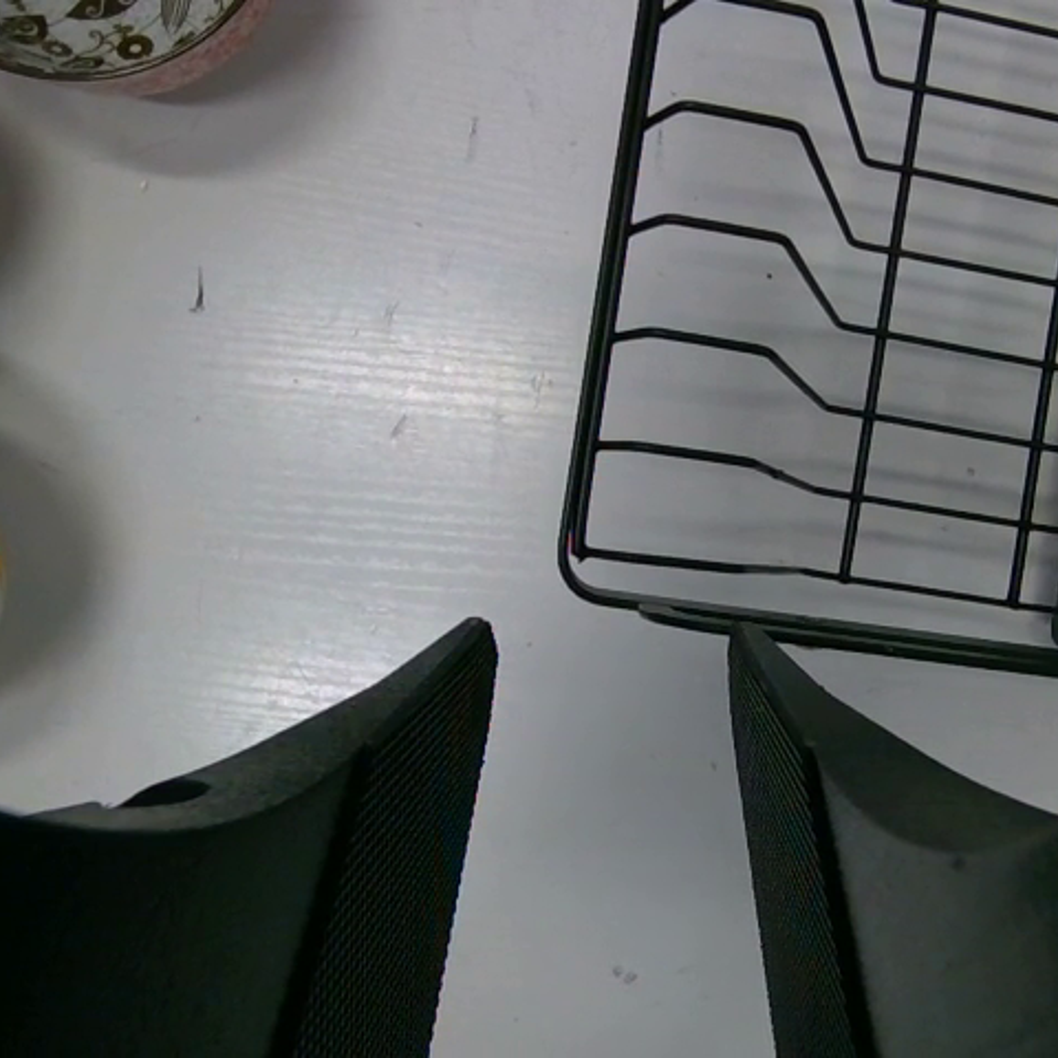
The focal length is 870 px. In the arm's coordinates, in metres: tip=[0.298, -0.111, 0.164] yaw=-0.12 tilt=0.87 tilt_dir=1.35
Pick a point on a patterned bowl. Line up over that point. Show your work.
Patterned bowl: at (31, 45)
Going straight down, the gripper lands at: (598, 616)
Error right in the image: about -0.168 m
Error up in the image: about 0.162 m
Image right, in the arm's axes = (cos(yaw), sin(yaw)) = (cos(-0.12), sin(-0.12)) = (0.993, -0.120)
Image up, in the arm's axes = (-sin(yaw), cos(yaw)) = (0.120, 0.993)
Move = error right * image right + error up * image up = -0.168 * (0.993, -0.120) + 0.162 * (0.120, 0.993) = (-0.147, 0.181) m
New position = tip + move = (0.298, -0.111) + (-0.147, 0.181) = (0.151, 0.070) m
Distance to move = sqrt((-0.147)^2 + 0.181^2) = 0.233 m
Already lined up (within 0.02 m)? 0.233 >= 0.02, so no
